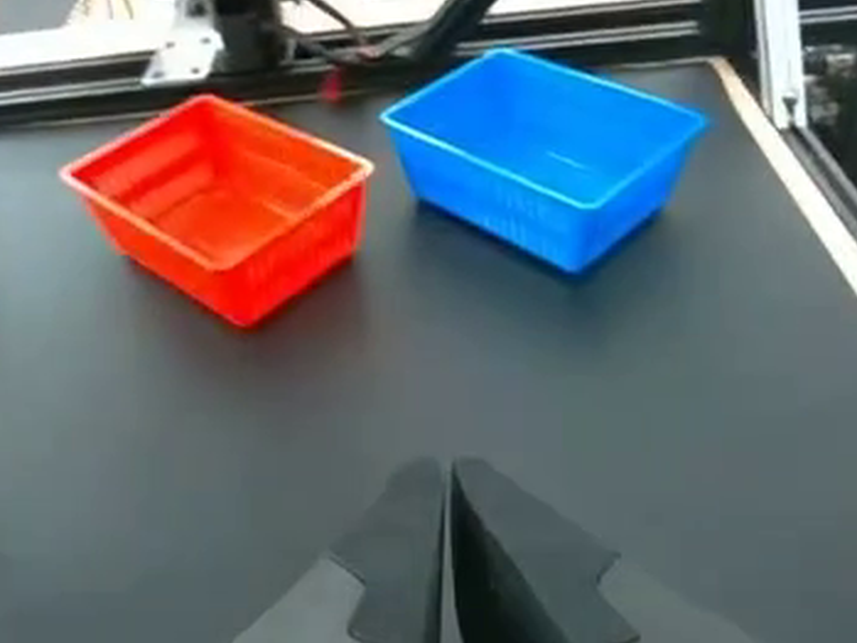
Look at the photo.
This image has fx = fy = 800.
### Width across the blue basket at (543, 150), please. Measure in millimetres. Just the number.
157

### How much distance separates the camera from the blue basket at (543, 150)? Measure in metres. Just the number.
0.523

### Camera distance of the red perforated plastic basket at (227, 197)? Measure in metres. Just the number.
0.520

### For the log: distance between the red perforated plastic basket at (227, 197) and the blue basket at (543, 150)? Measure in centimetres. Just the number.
21.0

